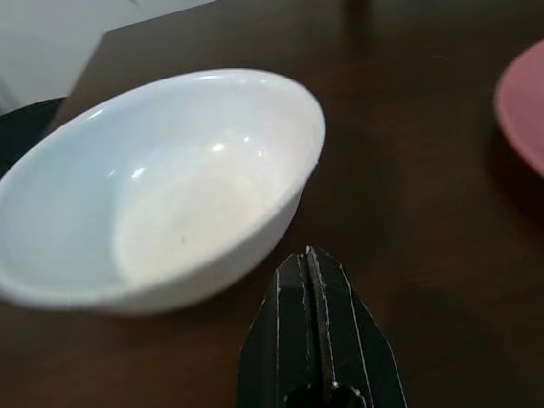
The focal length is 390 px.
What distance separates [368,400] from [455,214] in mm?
139

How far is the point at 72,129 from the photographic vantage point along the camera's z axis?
0.216m

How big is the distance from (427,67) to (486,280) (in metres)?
0.185

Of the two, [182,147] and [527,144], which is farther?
[182,147]

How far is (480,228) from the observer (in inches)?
6.64

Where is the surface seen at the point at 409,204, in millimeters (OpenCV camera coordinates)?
(67, 0, 188)

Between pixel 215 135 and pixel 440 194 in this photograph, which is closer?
pixel 440 194

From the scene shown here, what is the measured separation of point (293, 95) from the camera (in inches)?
7.59

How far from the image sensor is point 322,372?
66 millimetres

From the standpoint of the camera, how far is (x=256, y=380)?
0.219 ft

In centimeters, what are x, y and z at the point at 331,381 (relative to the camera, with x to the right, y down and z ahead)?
(1.0, 3.0, 6.4)

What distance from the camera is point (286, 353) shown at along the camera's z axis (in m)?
0.068

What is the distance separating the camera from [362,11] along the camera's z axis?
38.9 centimetres

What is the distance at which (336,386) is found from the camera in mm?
63

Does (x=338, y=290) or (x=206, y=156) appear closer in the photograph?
(x=338, y=290)

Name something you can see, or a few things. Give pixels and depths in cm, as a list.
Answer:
- white bowl [148, 191]: 23.1 cm

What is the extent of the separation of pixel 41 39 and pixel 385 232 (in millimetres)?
1020

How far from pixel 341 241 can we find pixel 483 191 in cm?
7.4
